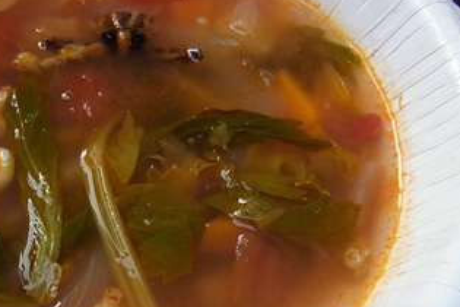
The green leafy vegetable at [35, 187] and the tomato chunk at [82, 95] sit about three centimetres from each other.
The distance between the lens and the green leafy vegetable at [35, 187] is twenty-two centimetres.
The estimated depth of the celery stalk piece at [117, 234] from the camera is twenty-one centimetres.
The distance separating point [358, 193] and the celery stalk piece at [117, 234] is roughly five centimetres.
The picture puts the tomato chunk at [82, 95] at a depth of twenty-three centimetres.
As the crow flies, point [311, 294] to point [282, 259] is one centimetre.
